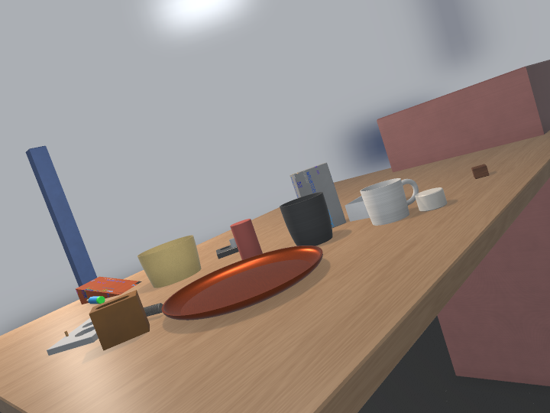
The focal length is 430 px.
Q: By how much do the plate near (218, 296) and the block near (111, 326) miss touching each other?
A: around 2.6 centimeters
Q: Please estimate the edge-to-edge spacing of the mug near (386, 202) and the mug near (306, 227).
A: around 6.8 centimeters
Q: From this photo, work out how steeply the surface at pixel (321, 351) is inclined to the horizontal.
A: around 0 degrees
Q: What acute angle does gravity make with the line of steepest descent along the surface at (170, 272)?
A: around 8 degrees
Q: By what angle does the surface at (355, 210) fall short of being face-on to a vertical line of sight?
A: around 90 degrees
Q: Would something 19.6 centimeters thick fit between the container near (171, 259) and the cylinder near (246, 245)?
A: no
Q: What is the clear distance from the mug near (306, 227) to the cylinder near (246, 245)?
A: around 6.2 centimeters
